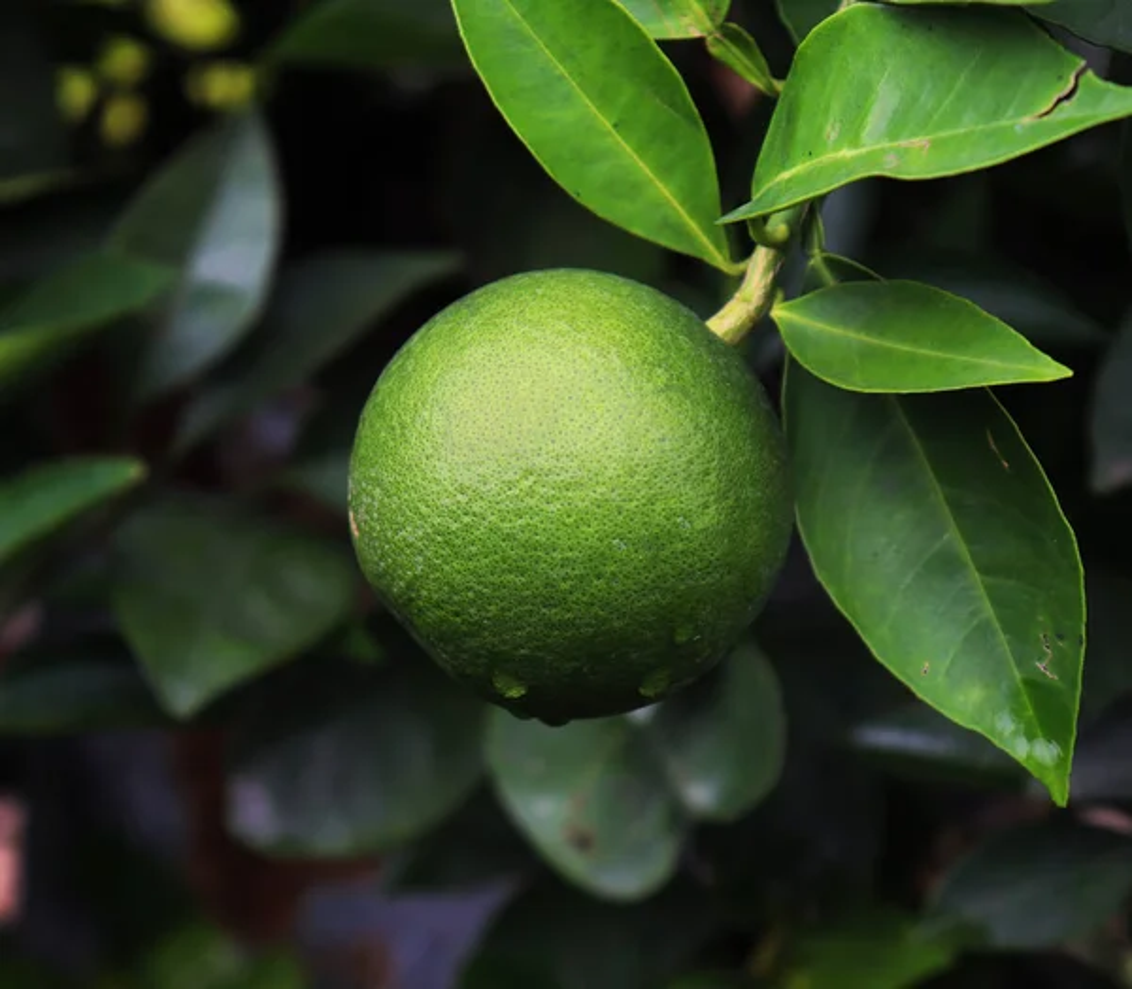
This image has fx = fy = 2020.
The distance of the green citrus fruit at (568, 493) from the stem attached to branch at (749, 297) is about 5 centimeters.
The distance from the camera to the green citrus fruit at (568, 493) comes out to 28 centimeters.
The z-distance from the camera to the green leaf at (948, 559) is 30 centimeters.
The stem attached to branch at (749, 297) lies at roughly 31 centimeters from the camera.
